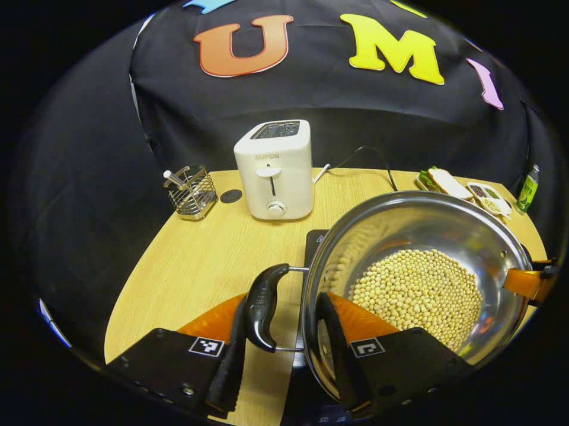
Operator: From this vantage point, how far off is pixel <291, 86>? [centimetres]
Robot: Around 41.5 centimetres.
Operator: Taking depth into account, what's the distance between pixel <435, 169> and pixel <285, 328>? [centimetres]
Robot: Around 53.3 centimetres.
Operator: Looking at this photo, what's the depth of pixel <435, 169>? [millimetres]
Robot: Around 377 millimetres.
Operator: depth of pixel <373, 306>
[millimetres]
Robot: Around 149 millimetres.
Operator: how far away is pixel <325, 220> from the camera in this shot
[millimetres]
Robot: Around 337 millimetres.
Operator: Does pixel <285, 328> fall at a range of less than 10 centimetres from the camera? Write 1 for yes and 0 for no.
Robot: 0
